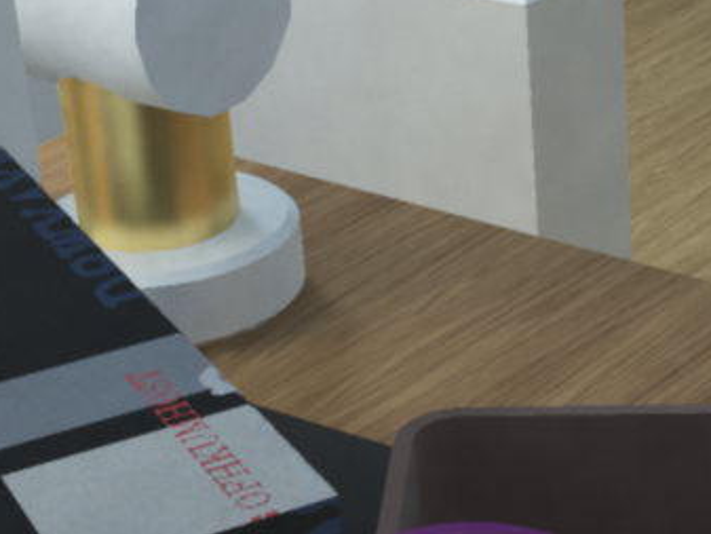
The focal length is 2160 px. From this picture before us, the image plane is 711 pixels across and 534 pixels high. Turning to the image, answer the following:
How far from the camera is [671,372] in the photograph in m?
0.820

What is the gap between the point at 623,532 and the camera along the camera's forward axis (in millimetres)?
694

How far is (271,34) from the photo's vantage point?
0.854m

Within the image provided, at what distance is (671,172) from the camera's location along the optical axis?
251.9cm

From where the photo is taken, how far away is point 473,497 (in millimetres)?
694

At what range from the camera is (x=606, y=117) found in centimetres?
195.4

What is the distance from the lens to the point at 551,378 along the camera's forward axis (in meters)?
0.823

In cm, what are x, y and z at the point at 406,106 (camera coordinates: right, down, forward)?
(4.6, -14.5, 196.2)

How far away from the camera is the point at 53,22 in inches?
32.41

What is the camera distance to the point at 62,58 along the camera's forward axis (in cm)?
83.4
